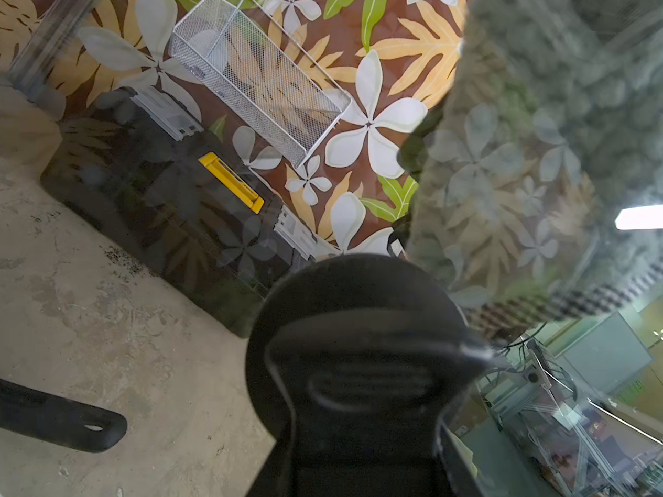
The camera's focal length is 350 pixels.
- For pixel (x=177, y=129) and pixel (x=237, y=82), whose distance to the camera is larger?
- Pixel (x=237, y=82)
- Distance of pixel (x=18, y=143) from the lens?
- 59.3 cm
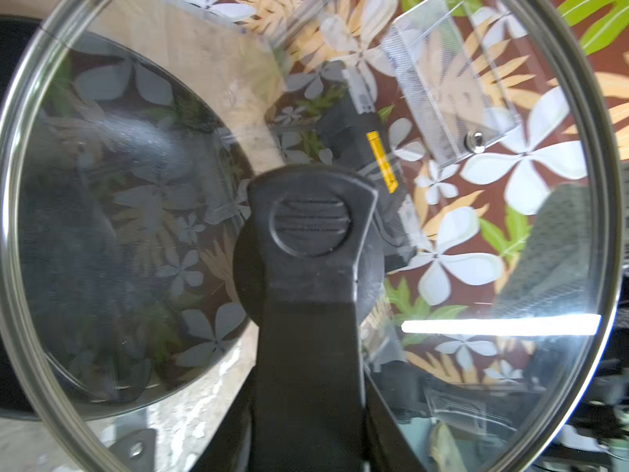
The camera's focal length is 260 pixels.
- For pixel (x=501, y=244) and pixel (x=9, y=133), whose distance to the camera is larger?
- Pixel (x=501, y=244)
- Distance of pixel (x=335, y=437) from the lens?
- 6.8 cm
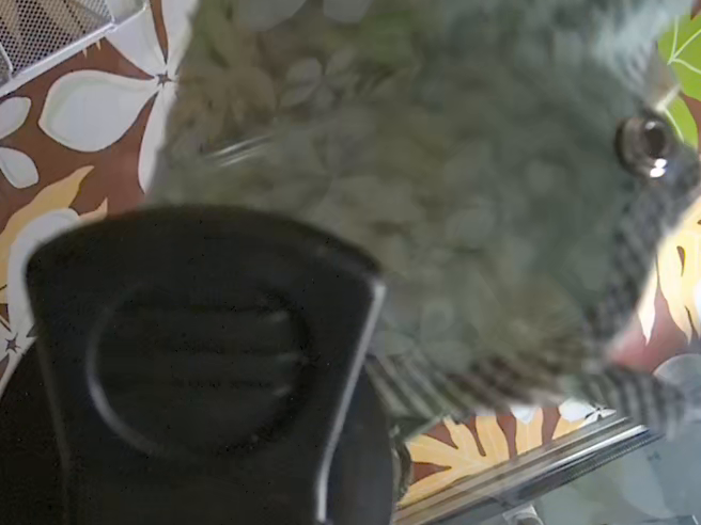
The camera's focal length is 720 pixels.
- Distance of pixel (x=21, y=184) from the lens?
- 62.6 cm
